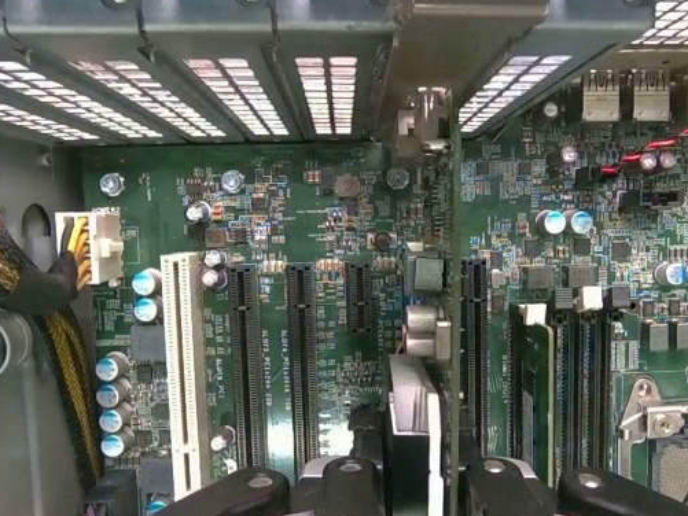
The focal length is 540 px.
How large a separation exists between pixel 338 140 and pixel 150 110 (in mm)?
71

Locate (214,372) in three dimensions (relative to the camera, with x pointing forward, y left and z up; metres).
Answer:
(0.197, 0.046, -0.041)

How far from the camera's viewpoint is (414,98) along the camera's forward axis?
0.122 metres

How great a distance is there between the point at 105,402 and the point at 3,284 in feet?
0.251

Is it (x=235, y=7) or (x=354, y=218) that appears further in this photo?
(x=354, y=218)

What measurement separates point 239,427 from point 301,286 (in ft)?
0.184

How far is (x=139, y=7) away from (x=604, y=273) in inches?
6.92

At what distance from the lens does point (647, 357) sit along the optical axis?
0.197 meters

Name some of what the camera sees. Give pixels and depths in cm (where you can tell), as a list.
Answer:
- motherboard (313,205): 19.5 cm
- gpu (415,426)

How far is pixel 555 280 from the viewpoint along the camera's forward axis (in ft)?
0.640

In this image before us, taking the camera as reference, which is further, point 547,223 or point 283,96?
point 547,223

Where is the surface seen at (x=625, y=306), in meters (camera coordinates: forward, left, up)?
(0.179, -0.097, -0.017)

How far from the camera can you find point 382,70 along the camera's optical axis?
0.107m

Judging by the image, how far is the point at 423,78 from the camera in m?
0.109

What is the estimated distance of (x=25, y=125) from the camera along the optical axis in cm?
15.3

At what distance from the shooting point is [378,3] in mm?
85

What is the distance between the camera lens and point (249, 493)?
9.8 centimetres

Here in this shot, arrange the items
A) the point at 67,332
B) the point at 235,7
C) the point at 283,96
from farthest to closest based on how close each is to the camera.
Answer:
the point at 67,332 → the point at 283,96 → the point at 235,7
